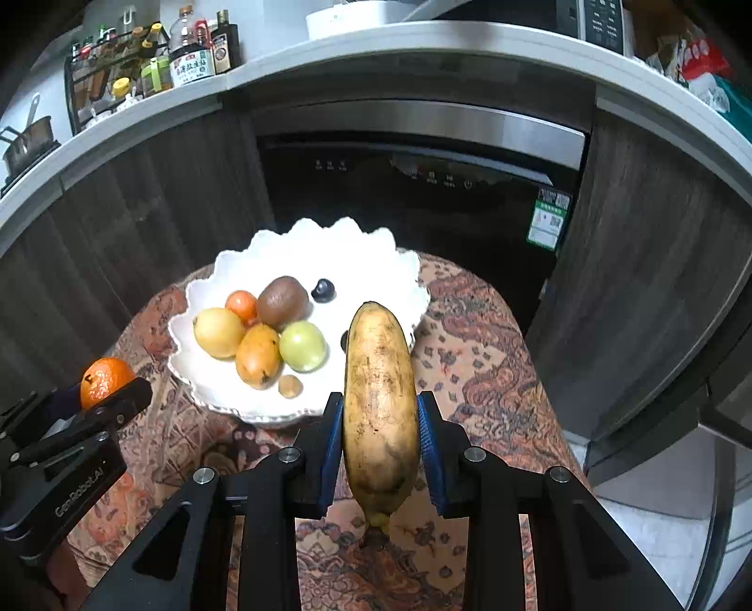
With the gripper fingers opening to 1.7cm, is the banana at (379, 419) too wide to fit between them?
yes
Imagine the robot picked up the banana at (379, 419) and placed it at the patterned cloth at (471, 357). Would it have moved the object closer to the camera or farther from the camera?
farther
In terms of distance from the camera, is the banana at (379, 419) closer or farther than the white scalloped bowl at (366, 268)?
closer
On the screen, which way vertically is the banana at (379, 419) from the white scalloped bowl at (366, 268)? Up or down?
down
